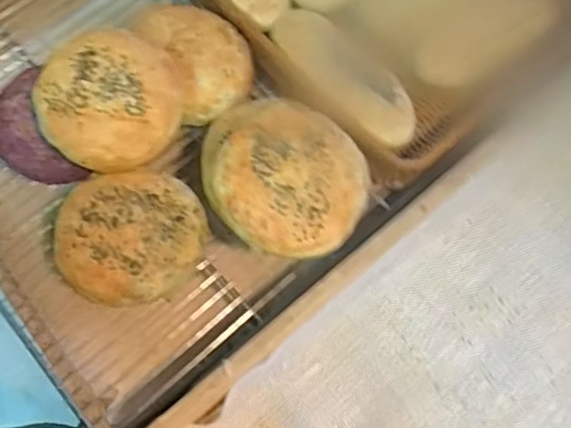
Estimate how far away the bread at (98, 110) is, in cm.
48.2
